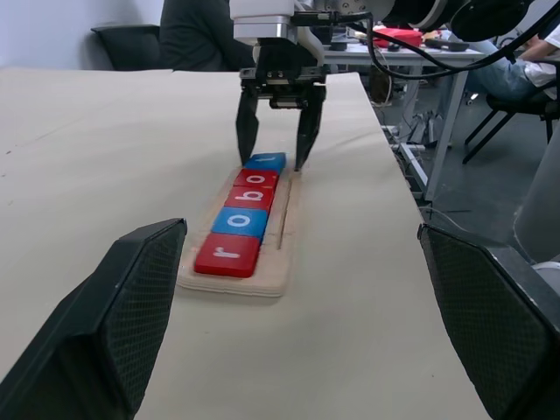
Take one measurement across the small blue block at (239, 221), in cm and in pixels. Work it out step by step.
Actual size ≈ 3.1 cm
Edge pixels: (216, 218), (265, 225)
Size in the image = √((265 - 216)² + (225 - 218)²) = 49 px
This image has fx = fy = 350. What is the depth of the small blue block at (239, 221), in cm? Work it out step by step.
Distance = focal length × actual size / size in the image = 350 × 3.1 / 49 = 22.1 cm
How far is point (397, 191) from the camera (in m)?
0.278
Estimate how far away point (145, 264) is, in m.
0.071
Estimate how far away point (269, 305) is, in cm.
17.9
